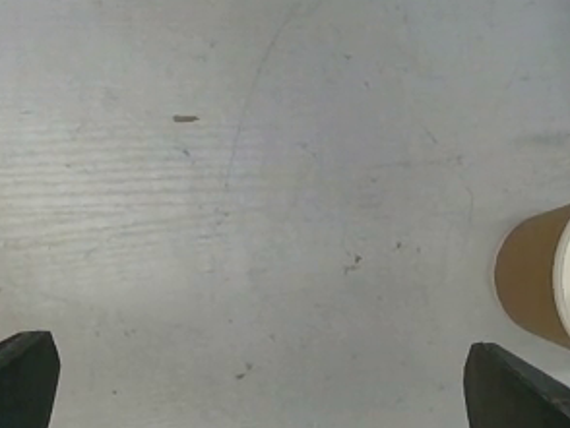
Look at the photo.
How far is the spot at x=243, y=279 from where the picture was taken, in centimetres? approx. 38.6 centimetres
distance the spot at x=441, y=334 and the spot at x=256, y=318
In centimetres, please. approx. 10.0 centimetres
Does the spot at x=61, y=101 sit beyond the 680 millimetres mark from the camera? nope
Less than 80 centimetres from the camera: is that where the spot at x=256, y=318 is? yep
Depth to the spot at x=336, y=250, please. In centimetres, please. approx. 39.6 centimetres
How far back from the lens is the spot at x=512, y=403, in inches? approx. 4.6 inches
